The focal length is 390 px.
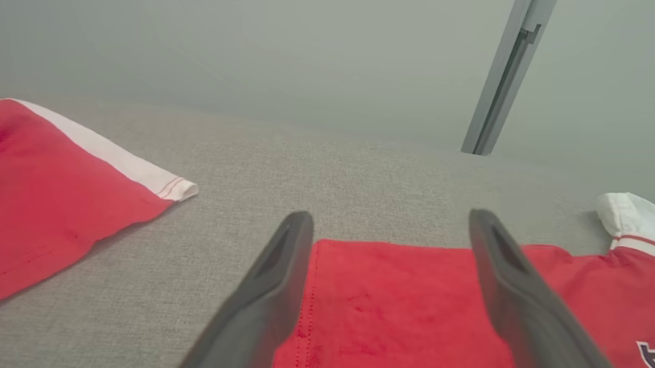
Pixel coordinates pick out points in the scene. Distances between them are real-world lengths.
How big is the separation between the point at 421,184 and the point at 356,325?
0.603 ft

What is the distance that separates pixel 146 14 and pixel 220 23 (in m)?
0.107

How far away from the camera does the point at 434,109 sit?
0.724m

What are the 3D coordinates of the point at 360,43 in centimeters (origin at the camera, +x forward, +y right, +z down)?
(66.4, 5.6, -23.4)

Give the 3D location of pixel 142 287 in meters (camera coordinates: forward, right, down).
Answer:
(0.226, -0.097, 0.055)

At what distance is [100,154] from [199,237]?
0.352 ft

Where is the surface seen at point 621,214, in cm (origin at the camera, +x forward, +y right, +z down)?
(30.1, 25.3, 2.6)

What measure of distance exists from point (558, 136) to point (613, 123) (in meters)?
0.119

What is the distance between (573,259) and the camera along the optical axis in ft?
0.885

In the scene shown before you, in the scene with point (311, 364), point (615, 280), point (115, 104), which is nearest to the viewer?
point (311, 364)

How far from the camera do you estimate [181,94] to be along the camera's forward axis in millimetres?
711

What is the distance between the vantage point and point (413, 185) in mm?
351

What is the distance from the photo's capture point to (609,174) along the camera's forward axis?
771 mm

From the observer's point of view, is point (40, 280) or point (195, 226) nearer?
point (40, 280)

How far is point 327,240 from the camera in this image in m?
0.252

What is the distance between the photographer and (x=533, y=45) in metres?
0.665

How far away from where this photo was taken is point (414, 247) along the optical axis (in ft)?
0.845

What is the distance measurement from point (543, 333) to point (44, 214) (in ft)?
0.890

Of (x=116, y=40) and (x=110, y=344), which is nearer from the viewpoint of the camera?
(x=110, y=344)

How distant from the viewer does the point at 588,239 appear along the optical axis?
313 millimetres

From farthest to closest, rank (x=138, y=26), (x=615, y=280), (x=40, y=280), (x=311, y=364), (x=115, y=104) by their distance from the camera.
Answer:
(x=138, y=26) → (x=115, y=104) → (x=615, y=280) → (x=40, y=280) → (x=311, y=364)

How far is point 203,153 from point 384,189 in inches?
6.14

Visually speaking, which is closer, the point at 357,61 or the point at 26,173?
the point at 26,173
